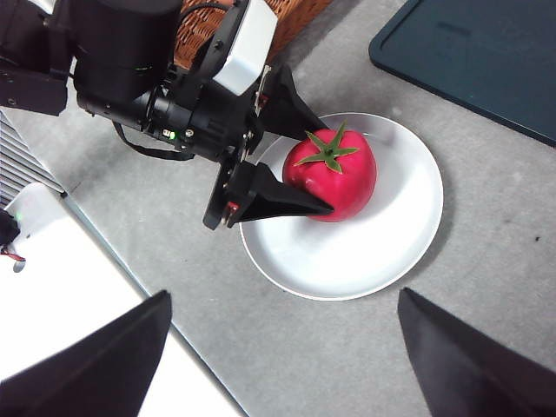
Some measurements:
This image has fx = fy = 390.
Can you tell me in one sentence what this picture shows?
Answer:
A black robot gripper is reaching around a red tomato on a white plate, with a dark tray and part of a brown woven basket nearby on a grey surface.
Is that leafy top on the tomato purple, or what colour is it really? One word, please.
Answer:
Green
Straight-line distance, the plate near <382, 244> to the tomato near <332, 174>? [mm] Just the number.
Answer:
82
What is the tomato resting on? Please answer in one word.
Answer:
Plate
